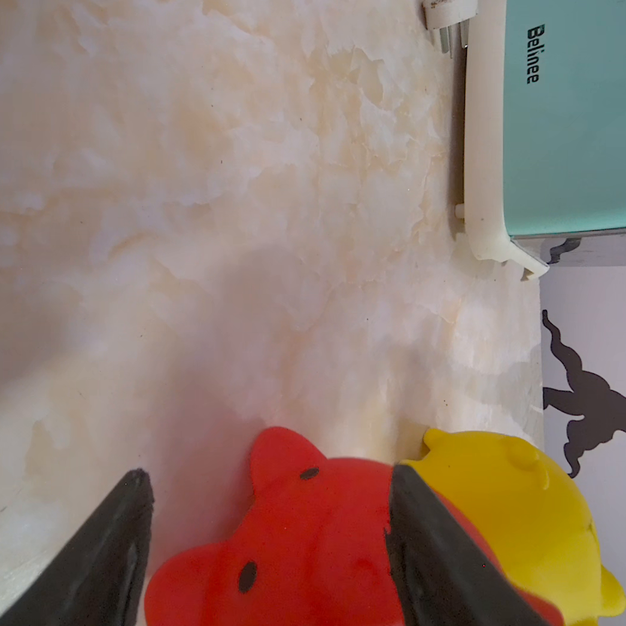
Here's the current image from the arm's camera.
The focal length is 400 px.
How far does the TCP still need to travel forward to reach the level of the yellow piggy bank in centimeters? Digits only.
8.0
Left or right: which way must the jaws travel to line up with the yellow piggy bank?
right
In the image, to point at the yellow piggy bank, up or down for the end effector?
down
